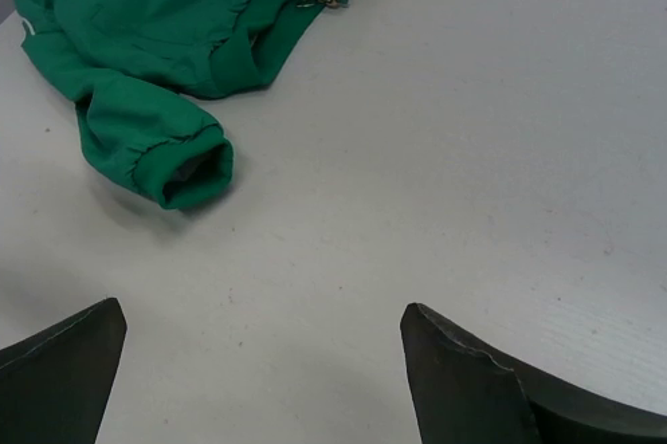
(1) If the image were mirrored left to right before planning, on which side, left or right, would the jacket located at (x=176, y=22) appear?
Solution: right
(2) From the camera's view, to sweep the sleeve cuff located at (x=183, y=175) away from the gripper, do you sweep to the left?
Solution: yes
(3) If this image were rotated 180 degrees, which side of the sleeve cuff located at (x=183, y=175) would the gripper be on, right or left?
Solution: left
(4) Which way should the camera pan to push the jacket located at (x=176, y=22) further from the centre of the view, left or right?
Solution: right
